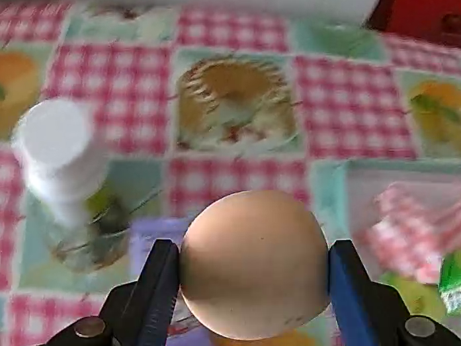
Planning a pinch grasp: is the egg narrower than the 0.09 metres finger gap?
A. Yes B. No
A
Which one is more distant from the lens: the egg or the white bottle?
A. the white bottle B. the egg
A
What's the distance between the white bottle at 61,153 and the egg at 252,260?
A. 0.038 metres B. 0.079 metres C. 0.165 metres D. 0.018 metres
C
